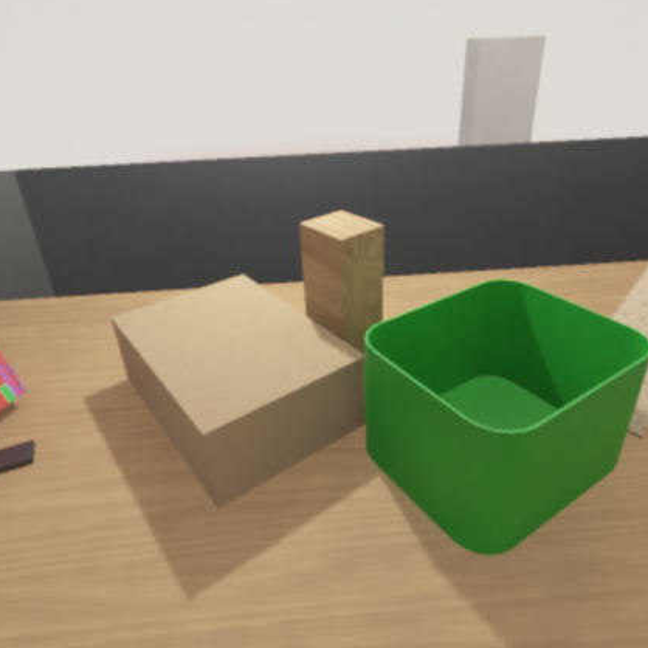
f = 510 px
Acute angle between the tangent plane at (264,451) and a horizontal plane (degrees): 90
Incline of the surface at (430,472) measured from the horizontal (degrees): 90
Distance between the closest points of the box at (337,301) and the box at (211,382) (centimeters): 0.6
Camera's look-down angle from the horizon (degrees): 31
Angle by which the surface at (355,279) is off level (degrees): 90
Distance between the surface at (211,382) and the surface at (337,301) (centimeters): 13.7
